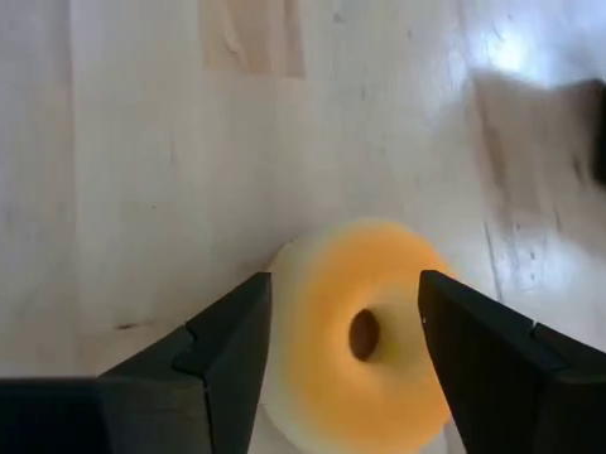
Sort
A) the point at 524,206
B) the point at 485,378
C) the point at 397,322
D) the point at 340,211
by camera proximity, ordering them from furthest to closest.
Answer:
the point at 524,206, the point at 340,211, the point at 397,322, the point at 485,378

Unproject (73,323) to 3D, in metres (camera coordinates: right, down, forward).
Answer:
(-0.069, 0.029, 0.125)

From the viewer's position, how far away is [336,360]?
0.411ft

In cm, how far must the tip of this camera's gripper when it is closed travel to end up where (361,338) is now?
4.6

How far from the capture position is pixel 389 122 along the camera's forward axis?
7.35 inches

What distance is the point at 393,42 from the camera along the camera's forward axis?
0.646 ft

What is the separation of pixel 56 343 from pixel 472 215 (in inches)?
6.95

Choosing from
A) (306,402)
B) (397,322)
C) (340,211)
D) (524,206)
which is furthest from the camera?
(524,206)

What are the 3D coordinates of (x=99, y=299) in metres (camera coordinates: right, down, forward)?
(-0.063, 0.023, 0.129)

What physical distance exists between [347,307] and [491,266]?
10.1cm

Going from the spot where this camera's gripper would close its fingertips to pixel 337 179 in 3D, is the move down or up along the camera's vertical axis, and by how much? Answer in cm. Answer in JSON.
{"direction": "up", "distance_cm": 3.8}

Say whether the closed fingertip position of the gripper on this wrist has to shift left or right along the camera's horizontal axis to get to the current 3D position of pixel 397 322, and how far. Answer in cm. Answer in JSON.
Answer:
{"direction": "right", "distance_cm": 1.9}

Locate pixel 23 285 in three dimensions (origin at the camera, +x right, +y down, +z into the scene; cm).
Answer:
(-8.2, 1.7, 12.2)

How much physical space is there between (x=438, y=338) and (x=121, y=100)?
12.6 cm

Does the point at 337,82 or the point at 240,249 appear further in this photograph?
the point at 337,82

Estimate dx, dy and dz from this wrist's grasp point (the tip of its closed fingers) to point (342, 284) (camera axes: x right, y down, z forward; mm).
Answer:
(-2, 0, 21)

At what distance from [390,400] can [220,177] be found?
0.096 metres

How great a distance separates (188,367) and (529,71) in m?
0.256

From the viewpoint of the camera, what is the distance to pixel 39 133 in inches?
5.16

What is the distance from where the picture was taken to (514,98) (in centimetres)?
22.5

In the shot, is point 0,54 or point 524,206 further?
point 524,206

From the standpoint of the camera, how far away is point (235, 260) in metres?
0.148

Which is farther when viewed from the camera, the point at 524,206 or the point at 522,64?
the point at 522,64

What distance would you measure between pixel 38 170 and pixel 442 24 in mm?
198

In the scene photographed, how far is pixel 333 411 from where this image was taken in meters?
0.122

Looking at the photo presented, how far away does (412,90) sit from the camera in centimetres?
19.6

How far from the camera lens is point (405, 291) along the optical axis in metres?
0.140
